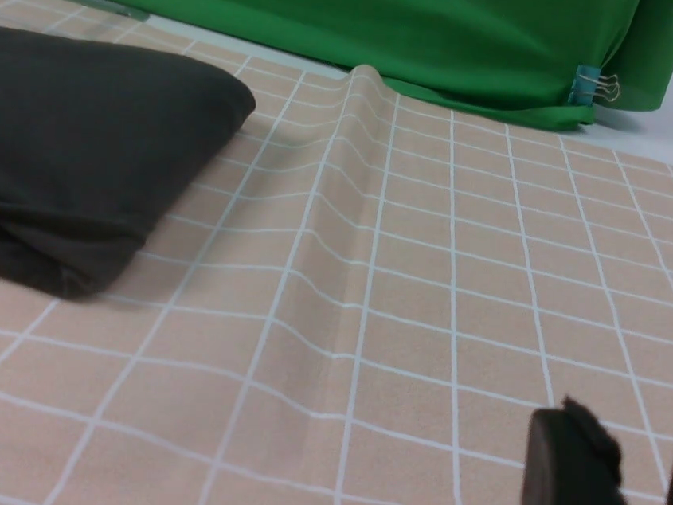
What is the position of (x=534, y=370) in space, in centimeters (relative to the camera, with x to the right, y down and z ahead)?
(9.7, 5.8, 35.0)

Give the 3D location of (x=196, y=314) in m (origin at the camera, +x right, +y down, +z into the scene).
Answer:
(-0.066, 0.029, 0.343)

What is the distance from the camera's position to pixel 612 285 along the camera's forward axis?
16.71 inches

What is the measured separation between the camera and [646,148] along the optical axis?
60.6 cm

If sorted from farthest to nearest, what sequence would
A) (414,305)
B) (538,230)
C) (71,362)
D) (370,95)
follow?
(370,95), (538,230), (414,305), (71,362)

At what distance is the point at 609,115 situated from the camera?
2.145ft

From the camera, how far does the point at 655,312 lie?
1.337 ft

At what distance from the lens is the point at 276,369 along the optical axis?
32.3cm

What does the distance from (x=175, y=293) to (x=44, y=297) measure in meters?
0.06

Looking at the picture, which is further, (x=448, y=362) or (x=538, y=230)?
(x=538, y=230)

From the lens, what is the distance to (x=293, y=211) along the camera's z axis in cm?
42.7

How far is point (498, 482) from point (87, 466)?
15.9cm

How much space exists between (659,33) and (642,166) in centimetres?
10.6

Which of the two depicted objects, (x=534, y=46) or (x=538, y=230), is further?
(x=534, y=46)

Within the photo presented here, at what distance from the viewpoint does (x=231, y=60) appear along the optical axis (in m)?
0.60

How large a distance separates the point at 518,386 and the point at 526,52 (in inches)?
13.66

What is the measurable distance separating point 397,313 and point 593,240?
17.0cm

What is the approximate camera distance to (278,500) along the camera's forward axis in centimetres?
26.7

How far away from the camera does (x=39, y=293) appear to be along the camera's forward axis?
13.25 inches

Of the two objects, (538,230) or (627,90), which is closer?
(538,230)

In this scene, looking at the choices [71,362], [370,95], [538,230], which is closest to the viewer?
[71,362]

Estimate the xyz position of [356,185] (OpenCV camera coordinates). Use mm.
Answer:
(13, -44, 468)

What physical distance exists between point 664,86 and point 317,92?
0.29m
